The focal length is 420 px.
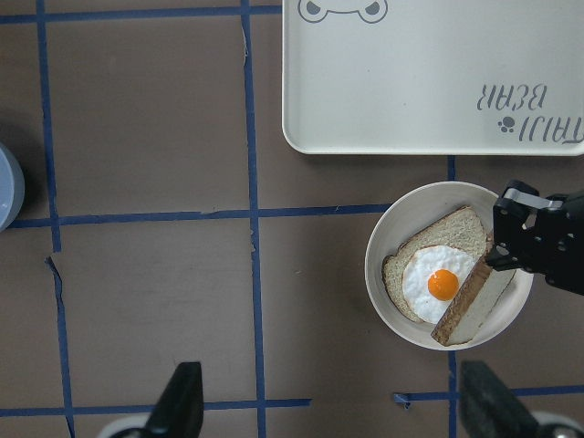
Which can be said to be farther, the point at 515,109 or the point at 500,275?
the point at 515,109

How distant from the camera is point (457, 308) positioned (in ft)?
1.39

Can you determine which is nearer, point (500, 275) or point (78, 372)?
point (500, 275)

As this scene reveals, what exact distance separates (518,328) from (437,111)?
28.4 cm

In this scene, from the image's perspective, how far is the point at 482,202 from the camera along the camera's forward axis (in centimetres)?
49.2

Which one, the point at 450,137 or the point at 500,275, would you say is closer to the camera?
the point at 500,275

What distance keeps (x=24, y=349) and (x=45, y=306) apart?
2.42 inches

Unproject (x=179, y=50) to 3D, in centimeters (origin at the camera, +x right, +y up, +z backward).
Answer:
(-13.5, 19.9, -49.5)

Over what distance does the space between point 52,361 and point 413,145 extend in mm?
511

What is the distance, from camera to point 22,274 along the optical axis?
1.672ft

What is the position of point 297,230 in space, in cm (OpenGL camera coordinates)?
(0.3, -1.2, -51.1)

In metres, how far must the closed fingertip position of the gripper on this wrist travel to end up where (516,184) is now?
0.24

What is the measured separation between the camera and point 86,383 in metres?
0.52

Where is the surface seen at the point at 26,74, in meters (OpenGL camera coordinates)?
(-0.314, 0.172, -0.495)

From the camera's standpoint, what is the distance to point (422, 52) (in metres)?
0.50

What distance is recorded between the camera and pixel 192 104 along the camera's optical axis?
0.50 meters

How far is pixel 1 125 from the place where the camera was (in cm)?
49.8

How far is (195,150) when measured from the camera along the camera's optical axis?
50.3 cm

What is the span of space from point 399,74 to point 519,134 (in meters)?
0.16

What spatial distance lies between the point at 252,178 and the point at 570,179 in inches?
15.17

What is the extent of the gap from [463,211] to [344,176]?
0.470 feet

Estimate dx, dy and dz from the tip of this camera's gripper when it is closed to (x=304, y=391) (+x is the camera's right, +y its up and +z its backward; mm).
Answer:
(0, -155, -364)

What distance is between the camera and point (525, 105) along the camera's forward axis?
1.650 ft

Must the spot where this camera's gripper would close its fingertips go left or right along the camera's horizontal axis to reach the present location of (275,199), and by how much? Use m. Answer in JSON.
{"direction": "left", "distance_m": 0.036}

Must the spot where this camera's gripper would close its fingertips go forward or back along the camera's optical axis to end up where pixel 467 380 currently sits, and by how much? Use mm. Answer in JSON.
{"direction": "back", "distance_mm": 22}
